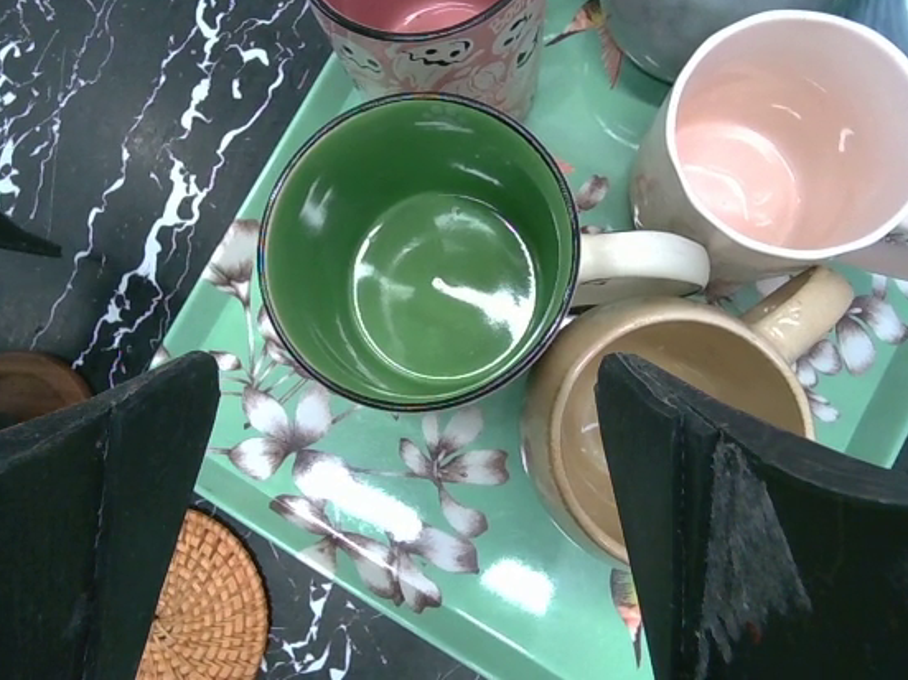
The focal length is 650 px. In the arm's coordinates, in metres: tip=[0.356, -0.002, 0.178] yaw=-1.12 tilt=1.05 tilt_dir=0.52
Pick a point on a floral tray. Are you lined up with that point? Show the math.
Floral tray: at (412, 507)
Where the gripper would land if lowered straight down: (452, 381)
Gap right in the image ≈ -0.020 m
Gap up in the image ≈ -0.057 m
Image right, in the arm's axes = (cos(yaw), sin(yaw)) = (cos(-1.12), sin(-1.12)) = (0.436, -0.900)
Image up, in the arm's axes = (-sin(yaw), cos(yaw)) = (0.900, 0.436)
Move = gap right × image right + gap up × image up = -0.020 × (0.436, -0.900) + (-0.057) × (0.900, 0.436) = (-0.060, -0.007) m
Goal = tip + move = (0.356, -0.002) + (-0.060, -0.007) = (0.296, -0.009) m
Distance to move = √((-0.060)² + (-0.007)²) = 0.060 m
Lined up (within 0.02 m)? 0.060 ≥ 0.02, so no
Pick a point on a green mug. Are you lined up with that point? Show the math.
Green mug: at (427, 260)
Where the gripper would land if lowered straight down: (452, 381)
Gap right in the image ≈ -0.011 m
Gap up in the image ≈ 0.055 m
Image right, in the arm's axes = (cos(yaw), sin(yaw)) = (cos(-1.12), sin(-1.12)) = (0.436, -0.900)
Image up, in the arm's axes = (-sin(yaw), cos(yaw)) = (0.900, 0.436)
Move = gap right × image right + gap up × image up = -0.011 × (0.436, -0.900) + 0.055 × (0.900, 0.436) = (0.045, 0.034) m
Goal = tip + move = (0.356, -0.002) + (0.045, 0.034) = (0.401, 0.032) m
Distance to move = √(0.045² + 0.034²) = 0.056 m
Lined up (within 0.02 m)? 0.056 ≥ 0.02, so no
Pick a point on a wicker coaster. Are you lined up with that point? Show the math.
Wicker coaster: at (211, 614)
Where the gripper would land if lowered straight down: (452, 381)
Gap right in the image ≈ -0.115 m
Gap up in the image ≈ -0.107 m
Image right, in the arm's axes = (cos(yaw), sin(yaw)) = (cos(-1.12), sin(-1.12)) = (0.436, -0.900)
Image up, in the arm's axes = (-sin(yaw), cos(yaw)) = (0.900, 0.436)
Move = gap right × image right + gap up × image up = -0.115 × (0.436, -0.900) + (-0.107) × (0.900, 0.436) = (-0.146, 0.057) m
Goal = tip + move = (0.356, -0.002) + (-0.146, 0.057) = (0.210, 0.055) m
Distance to move = √((-0.146)² + 0.057²) = 0.157 m
Lined up (within 0.02 m)? 0.157 ≥ 0.02, so no
